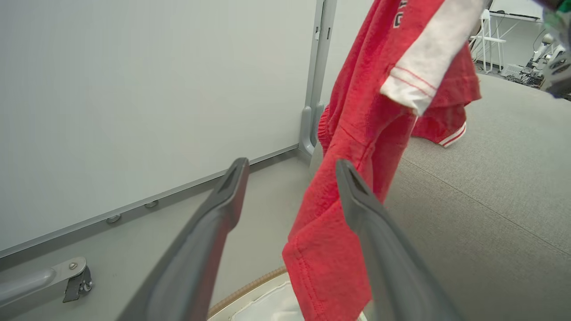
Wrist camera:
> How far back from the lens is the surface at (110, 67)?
41.8 centimetres.
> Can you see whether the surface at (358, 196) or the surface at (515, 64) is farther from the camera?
The surface at (515, 64).
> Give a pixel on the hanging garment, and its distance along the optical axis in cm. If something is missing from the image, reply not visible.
(356, 134), 15.5 centimetres
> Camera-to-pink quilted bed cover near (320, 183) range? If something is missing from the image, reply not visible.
not visible
